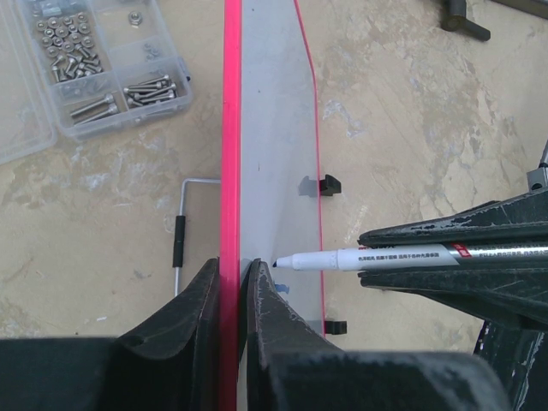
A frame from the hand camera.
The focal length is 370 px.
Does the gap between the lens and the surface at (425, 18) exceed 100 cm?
Nope.
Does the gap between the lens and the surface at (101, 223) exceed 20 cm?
Yep.
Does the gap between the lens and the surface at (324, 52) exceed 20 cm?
Yep.
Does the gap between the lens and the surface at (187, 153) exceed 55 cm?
Nope.
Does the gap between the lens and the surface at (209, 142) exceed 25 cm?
Yep.
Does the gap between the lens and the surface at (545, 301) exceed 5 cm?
Yep.
